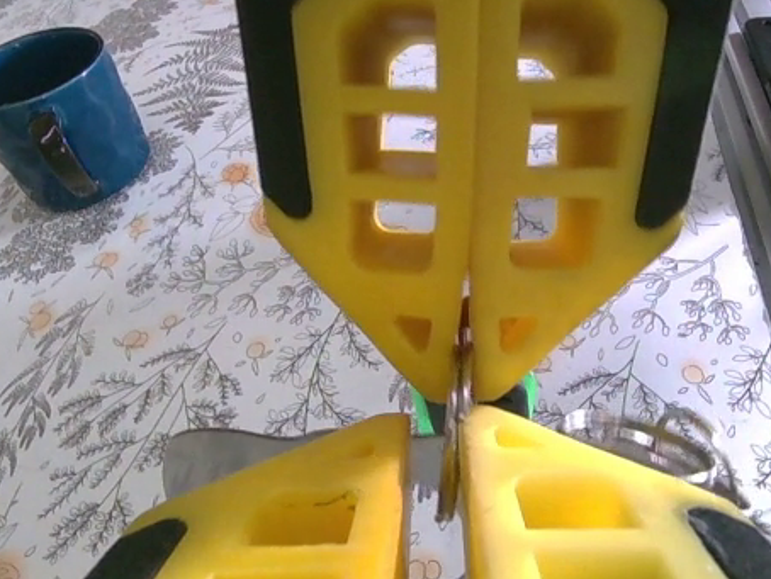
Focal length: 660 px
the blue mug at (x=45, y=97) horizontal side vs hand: left
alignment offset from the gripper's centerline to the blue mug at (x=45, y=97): 20.9 cm left, then 3.5 cm down
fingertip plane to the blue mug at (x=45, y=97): 27.8 cm
